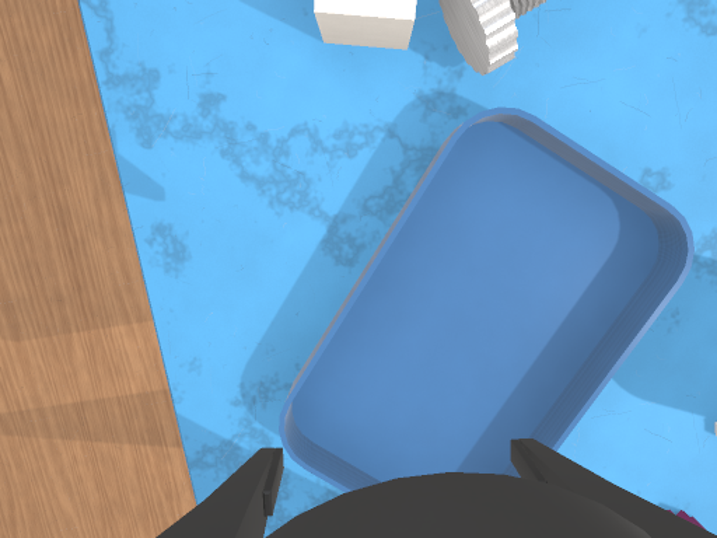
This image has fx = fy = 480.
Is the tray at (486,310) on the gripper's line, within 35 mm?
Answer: no
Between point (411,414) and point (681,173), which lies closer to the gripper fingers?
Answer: point (411,414)
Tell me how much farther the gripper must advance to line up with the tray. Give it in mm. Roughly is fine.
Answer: 139 mm
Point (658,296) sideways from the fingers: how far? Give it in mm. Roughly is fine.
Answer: 140 mm right
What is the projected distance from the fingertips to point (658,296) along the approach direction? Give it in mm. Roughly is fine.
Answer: 116 mm
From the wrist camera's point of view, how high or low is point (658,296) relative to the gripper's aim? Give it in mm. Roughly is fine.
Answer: 15 mm up
